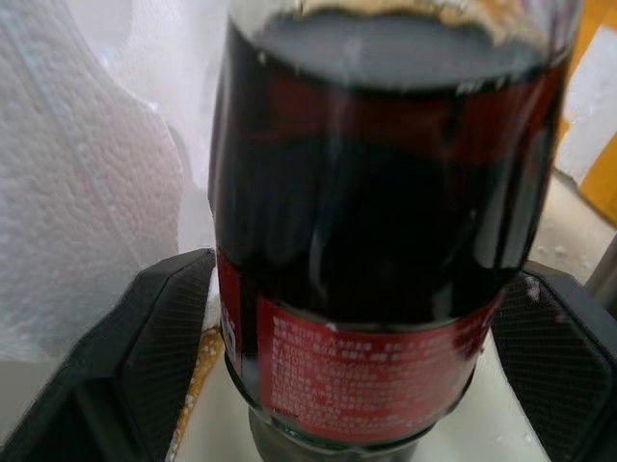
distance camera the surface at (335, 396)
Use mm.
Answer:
60mm.
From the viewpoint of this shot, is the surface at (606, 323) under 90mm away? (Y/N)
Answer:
Y.
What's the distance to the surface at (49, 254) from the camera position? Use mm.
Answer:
Its depth is about 67mm.
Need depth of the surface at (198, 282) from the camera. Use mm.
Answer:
81mm.
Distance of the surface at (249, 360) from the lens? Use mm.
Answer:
Estimated at 66mm.
